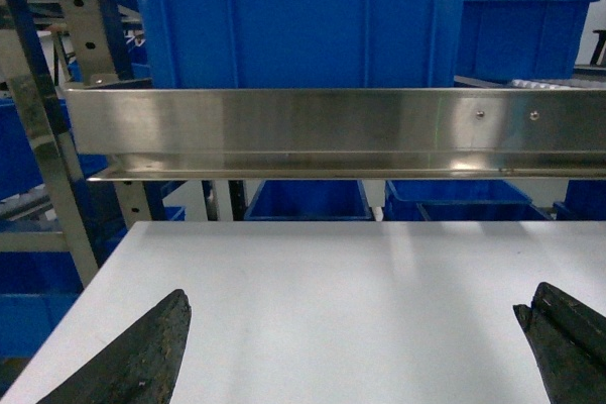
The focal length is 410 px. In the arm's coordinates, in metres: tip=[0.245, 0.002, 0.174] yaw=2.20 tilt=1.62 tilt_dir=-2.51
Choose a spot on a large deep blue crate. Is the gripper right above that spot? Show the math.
Large deep blue crate: at (295, 21)
Spot straight below the gripper: below the picture
Offset right in the picture ≈ -0.037 m
Offset up in the picture ≈ 0.372 m
Picture right, in the arm's axes = (cos(yaw), sin(yaw)) = (cos(2.20), sin(2.20)) = (-0.589, 0.808)
Picture up, in the arm's axes = (-sin(yaw), cos(yaw)) = (-0.808, -0.589)
Move = offset right × picture right + offset up × picture up = -0.037 × (-0.589, 0.808) + 0.372 × (-0.808, -0.589) = (-0.279, -0.249) m
Goal = tip + move = (0.245, 0.002) + (-0.279, -0.249) = (-0.034, -0.247) m
Length of the move = √((-0.279)² + (-0.249)²) = 0.374 m
Lined up (within 0.02 m)? 0.374 ≥ 0.02, so no
